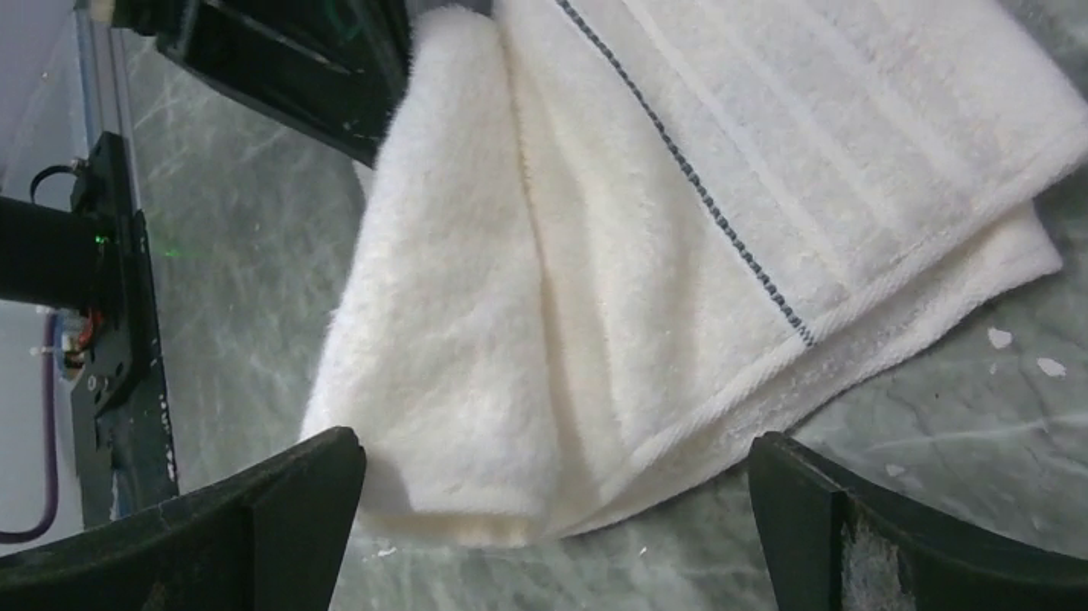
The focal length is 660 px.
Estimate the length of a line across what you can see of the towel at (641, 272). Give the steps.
Physical size: about 15.1 cm
Endpoints: (351, 272), (1052, 272)
Apparent size = 1052 - 351 = 701 px
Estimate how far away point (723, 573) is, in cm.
16.8
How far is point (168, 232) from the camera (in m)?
0.403
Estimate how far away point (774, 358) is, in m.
0.150
